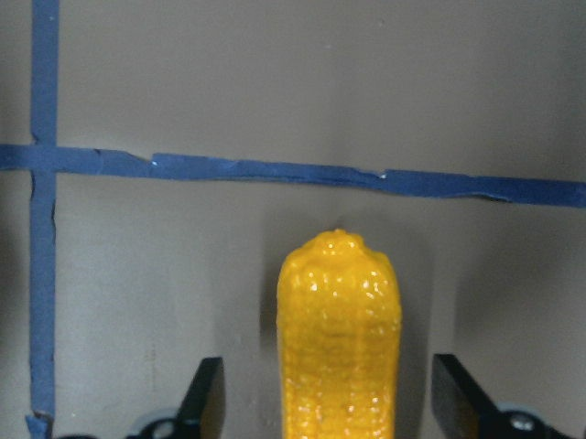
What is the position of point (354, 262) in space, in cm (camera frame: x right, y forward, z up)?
(1.8, 13.7, -1.5)

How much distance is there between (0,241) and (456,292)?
7.13 inches

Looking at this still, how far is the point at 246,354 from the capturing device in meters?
0.171

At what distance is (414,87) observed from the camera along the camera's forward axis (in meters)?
0.161

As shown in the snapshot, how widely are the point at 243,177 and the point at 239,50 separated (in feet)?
0.156

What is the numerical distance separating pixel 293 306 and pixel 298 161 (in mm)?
57

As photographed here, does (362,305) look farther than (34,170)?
No

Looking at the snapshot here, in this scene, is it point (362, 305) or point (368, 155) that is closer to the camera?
point (362, 305)

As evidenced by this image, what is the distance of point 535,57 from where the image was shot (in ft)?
0.525

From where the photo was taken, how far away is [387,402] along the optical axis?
14.1 centimetres

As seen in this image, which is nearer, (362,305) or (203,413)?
(203,413)

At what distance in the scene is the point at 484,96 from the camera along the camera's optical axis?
0.161 meters

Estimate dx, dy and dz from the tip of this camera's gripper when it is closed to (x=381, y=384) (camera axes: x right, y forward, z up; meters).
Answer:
(0.016, -0.021, 0.005)

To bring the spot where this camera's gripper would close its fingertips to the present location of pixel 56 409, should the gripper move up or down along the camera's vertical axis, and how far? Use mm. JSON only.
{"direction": "down", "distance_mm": 19}

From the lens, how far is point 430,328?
17.1 cm

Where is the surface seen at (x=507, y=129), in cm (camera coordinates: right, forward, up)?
(8.1, 16.3, 3.4)

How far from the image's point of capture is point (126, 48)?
0.158 m

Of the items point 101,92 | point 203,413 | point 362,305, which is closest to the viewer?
point 203,413

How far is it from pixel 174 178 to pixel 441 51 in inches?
4.43

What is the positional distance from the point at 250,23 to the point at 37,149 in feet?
0.308

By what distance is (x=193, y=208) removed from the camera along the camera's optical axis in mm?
164

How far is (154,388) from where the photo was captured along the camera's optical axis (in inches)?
6.77

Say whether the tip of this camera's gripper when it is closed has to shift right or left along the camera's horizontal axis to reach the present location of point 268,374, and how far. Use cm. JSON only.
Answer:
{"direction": "left", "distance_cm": 2.3}

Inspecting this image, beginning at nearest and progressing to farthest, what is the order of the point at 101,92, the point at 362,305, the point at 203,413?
the point at 203,413 → the point at 362,305 → the point at 101,92

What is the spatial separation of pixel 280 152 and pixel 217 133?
0.082 feet

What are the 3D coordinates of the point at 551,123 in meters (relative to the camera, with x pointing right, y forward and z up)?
(0.098, 0.163, 0.036)

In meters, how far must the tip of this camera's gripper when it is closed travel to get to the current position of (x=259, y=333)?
0.031
